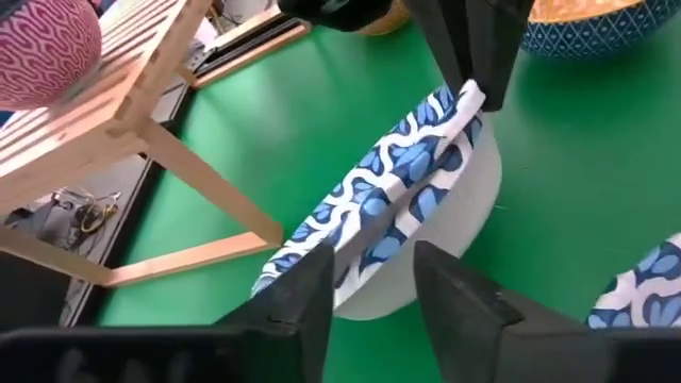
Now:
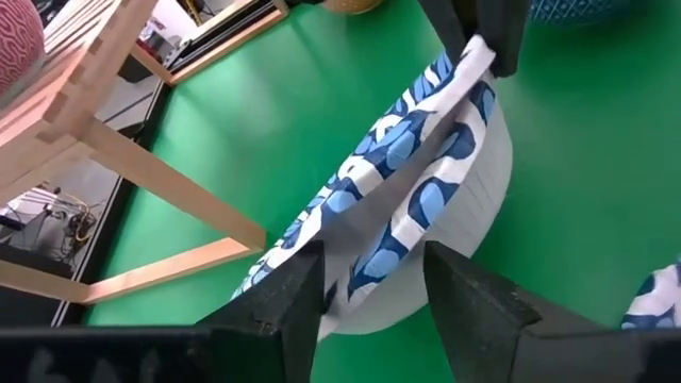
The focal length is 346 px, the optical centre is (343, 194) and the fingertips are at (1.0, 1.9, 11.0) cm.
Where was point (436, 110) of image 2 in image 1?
[445, 135]
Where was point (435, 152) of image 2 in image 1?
[436, 166]
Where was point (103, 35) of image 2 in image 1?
[161, 47]
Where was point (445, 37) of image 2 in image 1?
[446, 75]
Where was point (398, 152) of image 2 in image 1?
[417, 168]
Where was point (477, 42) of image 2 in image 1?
[472, 84]
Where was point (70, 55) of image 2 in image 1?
[129, 62]
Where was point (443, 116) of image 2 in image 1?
[450, 141]
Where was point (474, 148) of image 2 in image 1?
[461, 163]
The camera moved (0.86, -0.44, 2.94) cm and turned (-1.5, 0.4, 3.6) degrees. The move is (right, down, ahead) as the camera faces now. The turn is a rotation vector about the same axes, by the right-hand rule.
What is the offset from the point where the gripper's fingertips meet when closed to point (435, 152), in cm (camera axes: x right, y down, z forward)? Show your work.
In image 1: (436, 166)
Lens distortion: small
Corrected for the turn = (436, 166) rotated by (1.5, -0.4, -3.6) degrees = (431, 151)
Shift in x = 431 - 435 = -4 px, too small to triangulate
Depth by eye ≈ 10.0 cm
Right of the camera = (x - centre x) × depth / focal length = (435 - 343) × 10.0 / 346 = 2.7 cm
Down from the camera = (y - centre y) × depth / focal length = (152 - 194) × 10.0 / 346 = -1.2 cm
Offset = (right, down, depth) - fingertips = (2.7, -1.2, 10.0) - (1.0, 1.9, 11.0) = (1.7, -3.1, -1.0) cm
Between the fingers? no
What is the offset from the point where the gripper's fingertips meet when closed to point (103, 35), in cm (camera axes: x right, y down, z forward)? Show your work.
In image 1: (161, 47)
Lens distortion: small
Corrected for the turn = (161, 47) rotated by (1.5, -0.4, -3.6) degrees = (147, 48)
Shift in x = 147 - 103 = 44 px
Pixels from centre = 147 - 343 = -196 px
Depth = (focal length × move right - pixels from centre × move ahead) / shift = (346 × 0.86 - (-196) × 2.94) / 44 = (297.56 - (-576.24)) / 44 = 873.8 / 44 = 19.9 cm
Right of the camera ≈ -14.0 cm
Down from the camera ≈ -9.3 cm
Offset = (right, down, depth) - fingertips = (-14.0, -9.3, 19.9) - (1.0, 1.9, 11.0) = (-15.0, -11.2, 8.9) cm
Between the fingers? no
